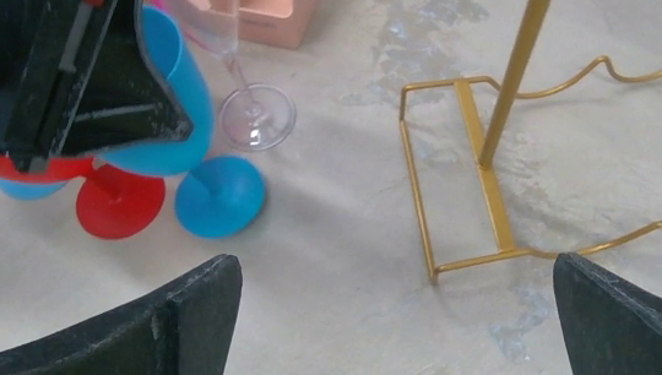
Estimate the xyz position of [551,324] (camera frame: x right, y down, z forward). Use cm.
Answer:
(16.5, 10.2, 37.7)

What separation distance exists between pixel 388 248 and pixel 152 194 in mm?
204

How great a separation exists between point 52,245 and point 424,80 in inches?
13.61

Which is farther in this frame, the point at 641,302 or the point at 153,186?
the point at 153,186

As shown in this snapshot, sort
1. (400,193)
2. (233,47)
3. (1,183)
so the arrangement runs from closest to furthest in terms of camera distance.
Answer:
1. (233,47)
2. (400,193)
3. (1,183)

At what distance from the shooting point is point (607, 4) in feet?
1.627

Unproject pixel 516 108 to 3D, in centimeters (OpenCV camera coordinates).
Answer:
(16.5, -7.1, 46.0)

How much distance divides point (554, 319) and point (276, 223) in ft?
0.761

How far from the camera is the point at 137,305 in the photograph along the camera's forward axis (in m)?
0.108

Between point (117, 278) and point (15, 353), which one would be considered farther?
point (117, 278)

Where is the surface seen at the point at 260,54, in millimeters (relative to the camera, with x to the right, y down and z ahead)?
(-65, -125, 522)

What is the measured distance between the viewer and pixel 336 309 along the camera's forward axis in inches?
16.03

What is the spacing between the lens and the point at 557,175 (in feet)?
1.402

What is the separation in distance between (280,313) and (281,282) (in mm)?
24

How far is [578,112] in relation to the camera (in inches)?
17.71

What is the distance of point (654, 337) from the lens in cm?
8.3

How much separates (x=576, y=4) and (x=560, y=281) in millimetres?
454

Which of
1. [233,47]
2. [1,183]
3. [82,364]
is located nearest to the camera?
[82,364]

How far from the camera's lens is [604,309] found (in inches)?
4.12

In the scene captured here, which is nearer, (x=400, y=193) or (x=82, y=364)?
(x=82, y=364)

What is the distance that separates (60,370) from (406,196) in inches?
14.82

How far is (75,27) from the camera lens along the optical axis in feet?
0.681

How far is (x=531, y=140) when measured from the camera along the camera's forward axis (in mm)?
444
